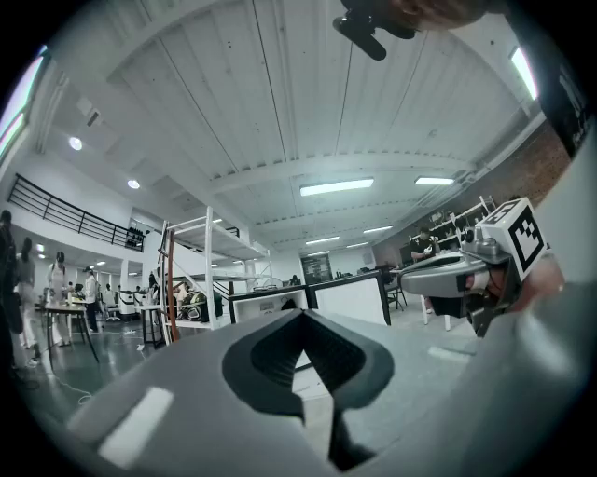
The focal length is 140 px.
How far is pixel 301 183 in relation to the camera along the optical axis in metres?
2.412

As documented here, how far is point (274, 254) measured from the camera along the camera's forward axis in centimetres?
476.5

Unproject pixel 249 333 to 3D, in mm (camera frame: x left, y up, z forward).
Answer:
(25, -48, 61)

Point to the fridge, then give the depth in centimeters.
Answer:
[264,304], 83.8 centimeters

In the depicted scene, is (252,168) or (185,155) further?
(252,168)

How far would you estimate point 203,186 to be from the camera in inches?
70.03

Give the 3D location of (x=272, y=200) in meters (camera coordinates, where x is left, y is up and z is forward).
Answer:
(0.547, 0.798, 2.825)

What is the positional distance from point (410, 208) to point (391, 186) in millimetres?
1812

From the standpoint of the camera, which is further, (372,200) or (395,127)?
(372,200)

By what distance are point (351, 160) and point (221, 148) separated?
5.916ft

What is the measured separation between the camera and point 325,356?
0.238 ft

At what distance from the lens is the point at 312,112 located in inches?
47.55

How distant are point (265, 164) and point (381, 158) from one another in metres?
1.821

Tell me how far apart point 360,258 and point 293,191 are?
3.415 meters

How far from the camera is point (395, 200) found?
3.475m

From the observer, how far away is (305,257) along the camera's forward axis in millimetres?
4692

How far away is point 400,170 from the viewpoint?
7.388ft

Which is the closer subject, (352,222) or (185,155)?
(185,155)
